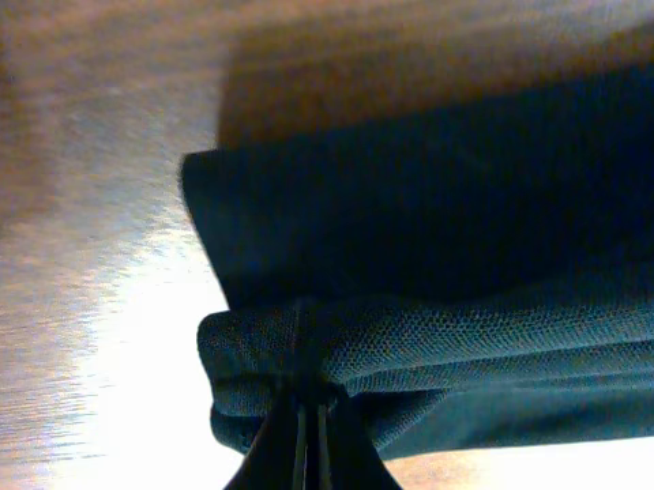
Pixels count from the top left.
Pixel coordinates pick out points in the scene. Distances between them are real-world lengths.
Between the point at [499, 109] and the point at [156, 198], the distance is 110 mm.
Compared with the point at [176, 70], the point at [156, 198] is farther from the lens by 22 mm.
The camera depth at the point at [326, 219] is 142 mm.
